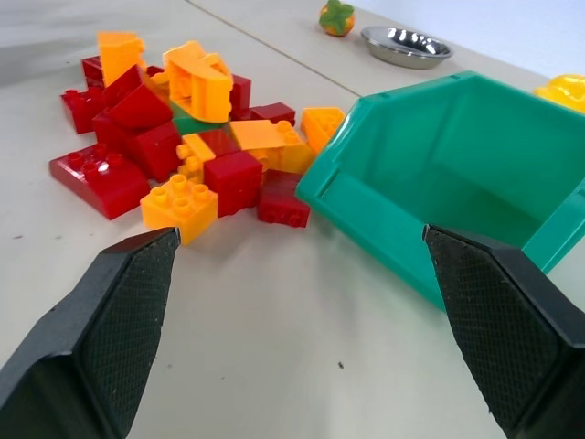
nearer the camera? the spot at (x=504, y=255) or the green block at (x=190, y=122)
The spot at (x=504, y=255).

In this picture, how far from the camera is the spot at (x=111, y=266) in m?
Approximately 0.071 meters.

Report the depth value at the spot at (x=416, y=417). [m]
Approximately 0.154 meters.

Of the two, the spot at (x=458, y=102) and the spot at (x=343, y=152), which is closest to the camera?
The spot at (x=343, y=152).

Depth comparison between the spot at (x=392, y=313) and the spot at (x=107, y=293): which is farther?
The spot at (x=392, y=313).

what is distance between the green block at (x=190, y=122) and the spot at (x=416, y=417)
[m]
Approximately 0.211 meters.

